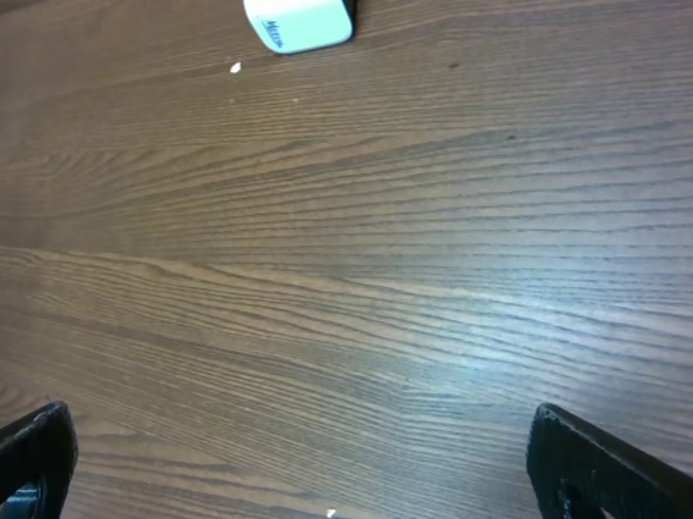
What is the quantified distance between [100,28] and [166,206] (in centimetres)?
31.3

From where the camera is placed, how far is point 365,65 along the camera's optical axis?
414 mm

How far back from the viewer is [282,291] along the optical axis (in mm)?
394

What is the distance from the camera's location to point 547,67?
35.5cm

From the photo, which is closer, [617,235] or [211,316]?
[617,235]

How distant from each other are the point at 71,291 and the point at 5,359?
12.6cm

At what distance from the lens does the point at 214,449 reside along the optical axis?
1.259 ft

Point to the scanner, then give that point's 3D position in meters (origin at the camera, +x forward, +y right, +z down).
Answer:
(296, 23), at (0.408, -0.044, -0.208)

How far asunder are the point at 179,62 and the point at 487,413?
1.535 ft

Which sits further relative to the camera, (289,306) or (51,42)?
(51,42)

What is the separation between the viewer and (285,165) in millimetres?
422

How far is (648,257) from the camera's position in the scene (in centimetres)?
30.6

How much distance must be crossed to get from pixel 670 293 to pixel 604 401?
76mm

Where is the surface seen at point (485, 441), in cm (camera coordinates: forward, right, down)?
(31.4, 8.9, 11.9)

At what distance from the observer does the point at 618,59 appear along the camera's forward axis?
33.9 centimetres

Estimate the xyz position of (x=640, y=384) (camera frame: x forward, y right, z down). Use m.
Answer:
(0.293, 0.172, 0.074)

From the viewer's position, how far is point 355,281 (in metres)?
0.372

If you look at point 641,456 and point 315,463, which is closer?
point 641,456
